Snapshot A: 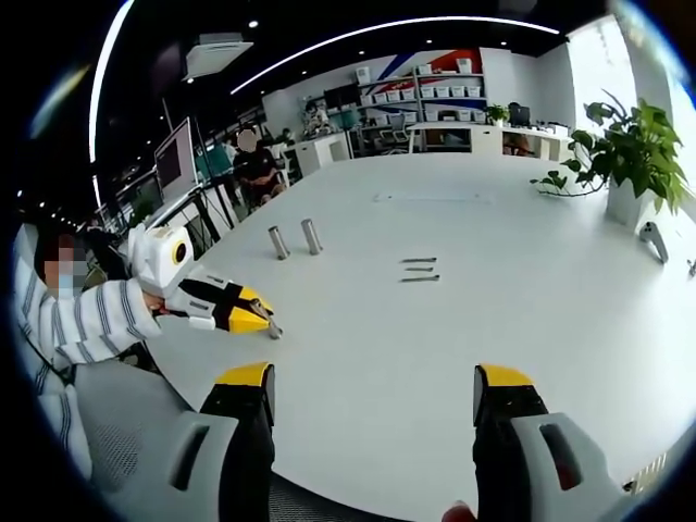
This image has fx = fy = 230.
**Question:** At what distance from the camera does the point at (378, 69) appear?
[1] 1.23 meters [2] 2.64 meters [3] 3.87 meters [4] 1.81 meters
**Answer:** [3] 3.87 meters

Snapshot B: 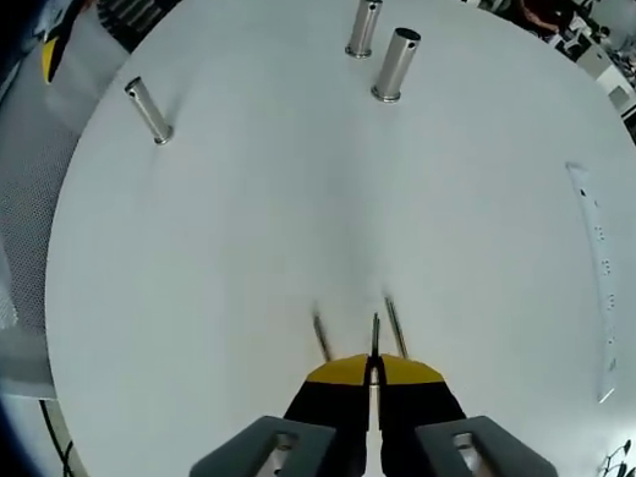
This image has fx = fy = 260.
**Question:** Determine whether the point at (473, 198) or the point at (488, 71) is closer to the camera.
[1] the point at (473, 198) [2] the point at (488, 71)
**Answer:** [1] the point at (473, 198)

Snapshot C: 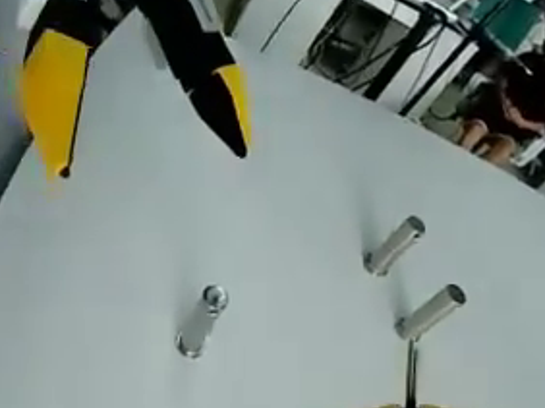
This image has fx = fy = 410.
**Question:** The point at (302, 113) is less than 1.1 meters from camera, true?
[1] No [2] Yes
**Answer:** [2] Yes

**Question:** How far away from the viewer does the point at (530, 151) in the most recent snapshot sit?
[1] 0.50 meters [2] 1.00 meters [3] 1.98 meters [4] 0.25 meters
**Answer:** [3] 1.98 meters

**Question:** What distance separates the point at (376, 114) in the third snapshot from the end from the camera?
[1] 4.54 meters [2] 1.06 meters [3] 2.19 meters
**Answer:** [1] 4.54 meters

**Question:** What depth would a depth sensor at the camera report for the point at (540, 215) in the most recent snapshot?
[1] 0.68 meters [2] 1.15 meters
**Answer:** [1] 0.68 meters

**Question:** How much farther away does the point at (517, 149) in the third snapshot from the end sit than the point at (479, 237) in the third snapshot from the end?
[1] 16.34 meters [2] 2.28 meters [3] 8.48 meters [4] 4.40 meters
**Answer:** [2] 2.28 meters

